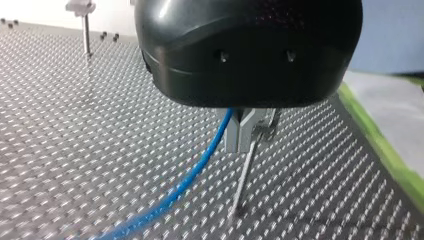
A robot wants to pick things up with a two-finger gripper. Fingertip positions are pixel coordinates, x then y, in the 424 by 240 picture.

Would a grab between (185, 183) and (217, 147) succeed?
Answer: Yes

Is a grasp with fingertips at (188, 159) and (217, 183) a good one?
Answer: Yes

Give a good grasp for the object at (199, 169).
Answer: [[190, 162], [218, 177]]

